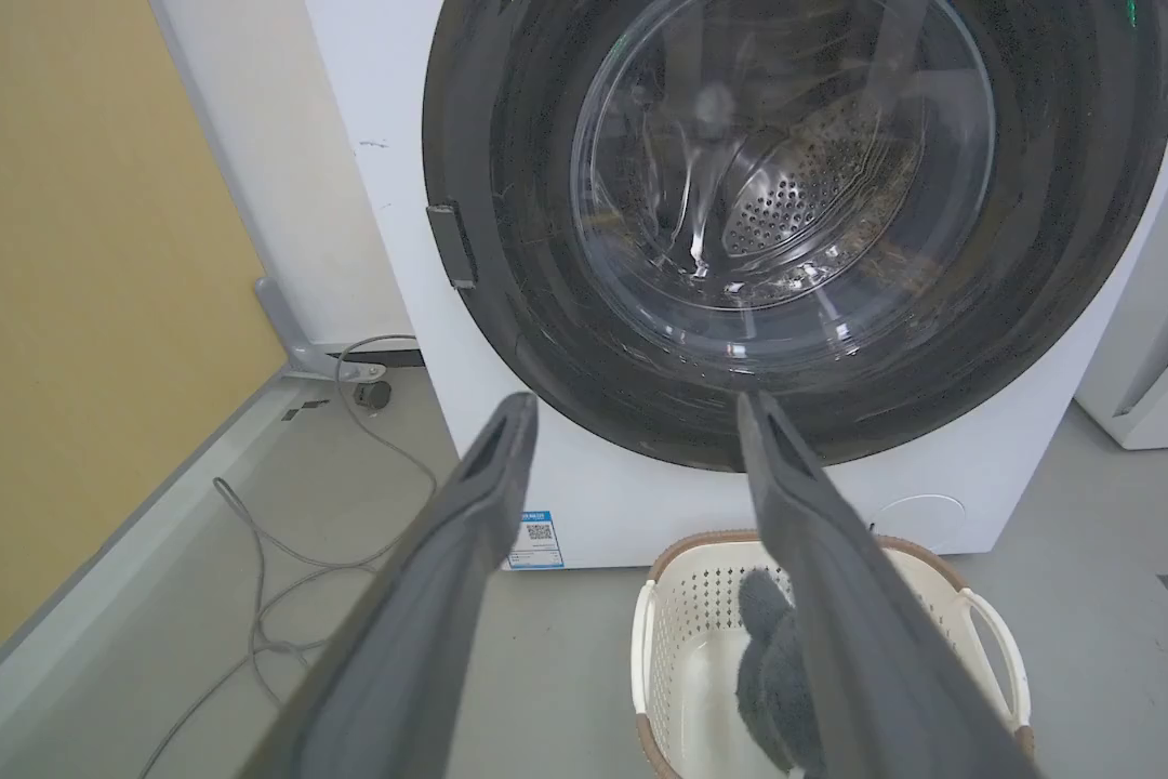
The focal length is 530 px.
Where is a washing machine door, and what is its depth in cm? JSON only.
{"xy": [799, 324], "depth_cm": 48.0}
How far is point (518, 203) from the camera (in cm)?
37.8
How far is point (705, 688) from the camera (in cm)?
55.3
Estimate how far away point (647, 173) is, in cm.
41.3
